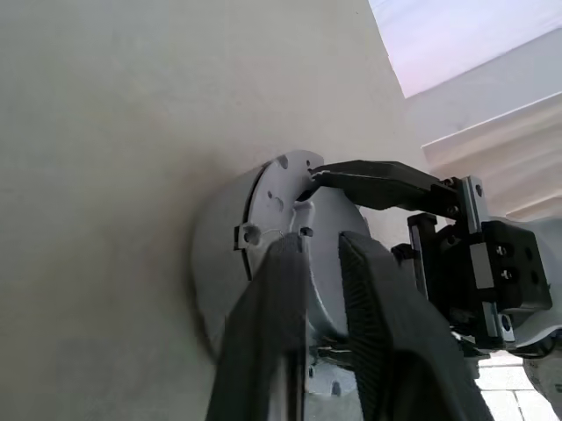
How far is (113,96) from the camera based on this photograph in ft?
0.38

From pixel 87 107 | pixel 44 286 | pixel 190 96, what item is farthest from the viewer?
pixel 190 96

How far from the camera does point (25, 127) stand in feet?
0.30

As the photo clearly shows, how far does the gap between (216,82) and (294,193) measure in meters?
0.07

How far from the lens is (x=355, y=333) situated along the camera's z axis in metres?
0.08

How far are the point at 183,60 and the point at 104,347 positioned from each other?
0.12 m

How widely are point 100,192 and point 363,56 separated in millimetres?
389

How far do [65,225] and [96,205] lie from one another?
0.42 inches

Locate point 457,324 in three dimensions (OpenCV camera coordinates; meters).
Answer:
(0.076, 0.049, 0.151)

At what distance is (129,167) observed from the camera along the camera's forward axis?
0.11 metres

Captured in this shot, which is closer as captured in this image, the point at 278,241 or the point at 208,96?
the point at 278,241

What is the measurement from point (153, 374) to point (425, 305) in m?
0.08

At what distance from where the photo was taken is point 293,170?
14.1 cm

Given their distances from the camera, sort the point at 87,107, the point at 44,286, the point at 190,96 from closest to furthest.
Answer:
the point at 44,286, the point at 87,107, the point at 190,96

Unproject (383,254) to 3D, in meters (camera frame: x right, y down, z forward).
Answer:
(0.024, 0.010, 0.082)

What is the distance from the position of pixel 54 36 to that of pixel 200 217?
0.07 metres

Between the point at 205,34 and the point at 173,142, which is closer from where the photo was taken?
the point at 173,142

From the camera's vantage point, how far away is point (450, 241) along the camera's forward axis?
163 mm

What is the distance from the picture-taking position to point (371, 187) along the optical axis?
0.495ft

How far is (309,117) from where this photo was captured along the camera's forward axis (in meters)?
0.24

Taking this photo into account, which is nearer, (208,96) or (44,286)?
(44,286)

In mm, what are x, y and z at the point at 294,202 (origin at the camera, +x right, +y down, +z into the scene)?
(5, -4, 134)

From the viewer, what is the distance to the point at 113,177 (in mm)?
107
